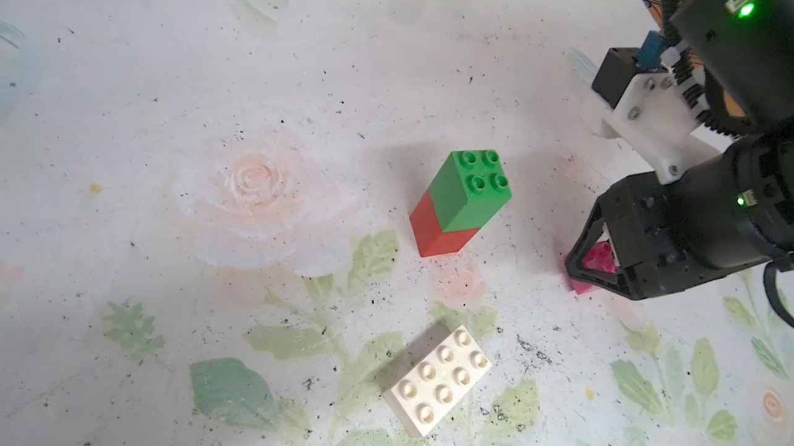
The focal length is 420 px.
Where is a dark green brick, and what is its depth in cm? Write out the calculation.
Pixel: (469, 186)
Edges: (457, 151), (481, 227)
Apparent size = √((481 − 457)² + (227 − 151)²) = 80 px
Real size ≈ 4.9 cm
Distance from the camera = focal length × real size ÷ apparent size = 420 × 4.9 ÷ 80 = 25.7 cm
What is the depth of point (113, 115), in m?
0.260
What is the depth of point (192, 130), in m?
0.275
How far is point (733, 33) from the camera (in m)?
0.157
